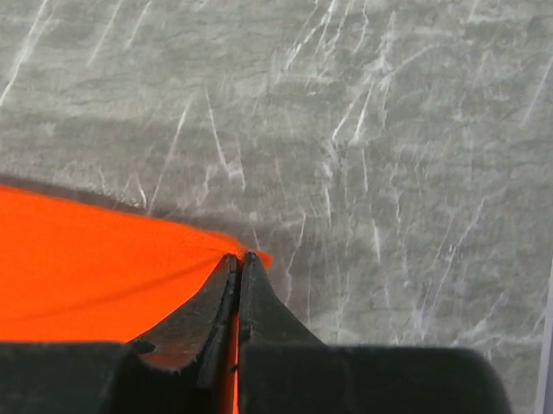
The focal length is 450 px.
Say the depth of point 138,210. Give it in inches.
10.8
distance point 209,305 and point 371,183
Give it in inches.
7.9
Check whether the distance from the camera to point 371,183 is below 5 inches.
no
